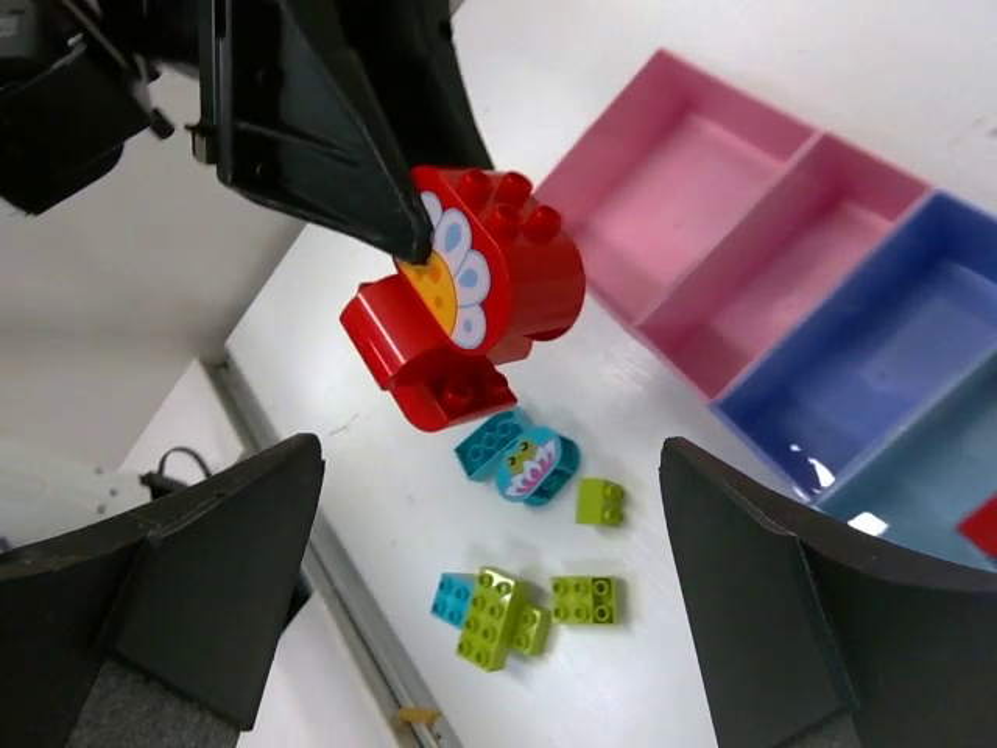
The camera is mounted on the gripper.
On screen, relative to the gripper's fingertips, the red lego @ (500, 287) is higher.
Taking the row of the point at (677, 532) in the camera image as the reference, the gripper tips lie above it.
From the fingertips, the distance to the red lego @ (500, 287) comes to 4.4 centimeters.
